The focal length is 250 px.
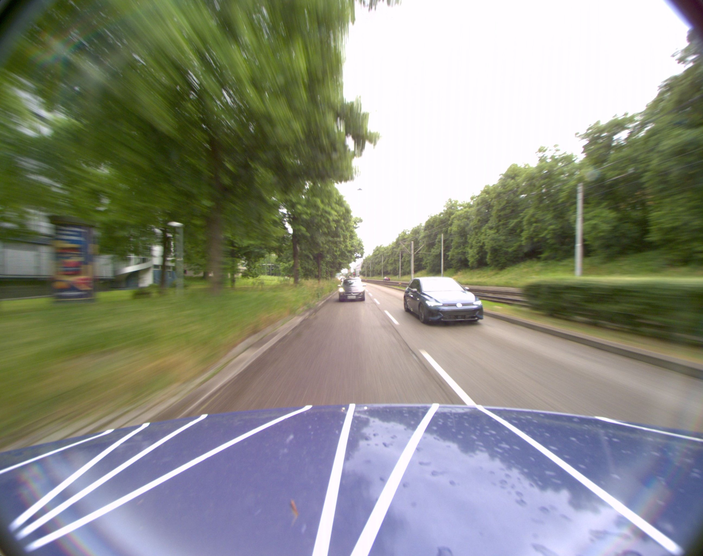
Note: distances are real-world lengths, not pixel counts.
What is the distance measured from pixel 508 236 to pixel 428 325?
38.8 metres

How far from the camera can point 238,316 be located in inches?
220

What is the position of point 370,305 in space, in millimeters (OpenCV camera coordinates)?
(993, 1379, 13577)

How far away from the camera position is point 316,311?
1205 centimetres

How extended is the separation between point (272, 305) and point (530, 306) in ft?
28.8

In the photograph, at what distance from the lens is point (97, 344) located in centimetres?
352

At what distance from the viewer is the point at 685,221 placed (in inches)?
734

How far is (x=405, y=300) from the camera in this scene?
10316mm

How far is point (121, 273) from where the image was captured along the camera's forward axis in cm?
3000

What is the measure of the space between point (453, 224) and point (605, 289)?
5304 cm

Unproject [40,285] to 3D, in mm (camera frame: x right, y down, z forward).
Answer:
(-27665, 445, 21880)

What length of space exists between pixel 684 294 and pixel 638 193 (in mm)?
31777

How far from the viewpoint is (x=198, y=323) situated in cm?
504

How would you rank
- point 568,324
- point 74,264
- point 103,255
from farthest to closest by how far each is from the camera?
1. point 103,255
2. point 74,264
3. point 568,324

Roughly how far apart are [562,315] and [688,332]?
285cm

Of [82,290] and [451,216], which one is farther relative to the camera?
[451,216]

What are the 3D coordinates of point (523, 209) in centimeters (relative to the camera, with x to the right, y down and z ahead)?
(2863, -1203, 4153)

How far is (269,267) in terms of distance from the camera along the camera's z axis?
3074 inches

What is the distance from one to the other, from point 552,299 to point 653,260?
80.8 feet

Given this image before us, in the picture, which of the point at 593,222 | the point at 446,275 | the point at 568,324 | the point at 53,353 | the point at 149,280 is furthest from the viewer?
the point at 446,275

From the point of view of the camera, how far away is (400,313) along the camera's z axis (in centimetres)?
1060

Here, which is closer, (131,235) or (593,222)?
(131,235)

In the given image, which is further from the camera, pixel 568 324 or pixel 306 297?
pixel 306 297
